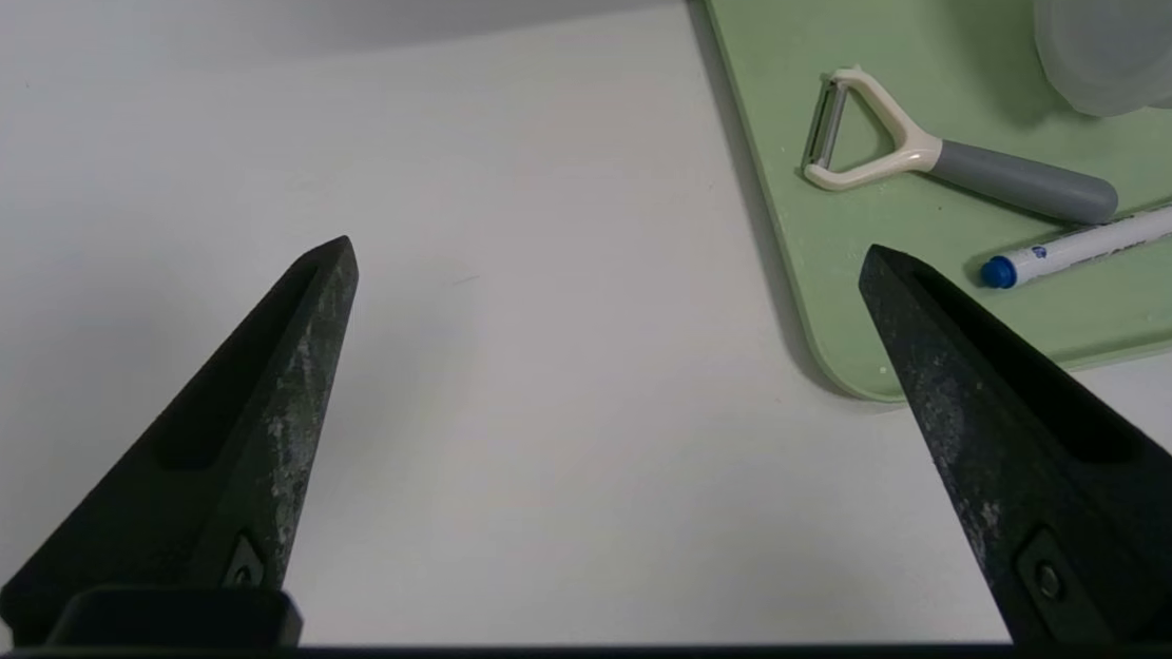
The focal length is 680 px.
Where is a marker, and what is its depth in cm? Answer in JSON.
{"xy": [1035, 262], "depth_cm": 30.7}
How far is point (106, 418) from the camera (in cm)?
29.3
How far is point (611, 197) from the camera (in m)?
0.33
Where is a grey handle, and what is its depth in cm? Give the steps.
Pixel: (1058, 193)
Opposite edges: (938, 161), (1116, 208)
Size in pixels = √((1116 - 938)² + (208 - 161)²) = 184 px
Physical size ≈ 8.2 cm
Depth = focal length · physical size / size in pixels = 680 · 8.2 / 184 = 30.3 cm
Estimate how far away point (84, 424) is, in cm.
29.2
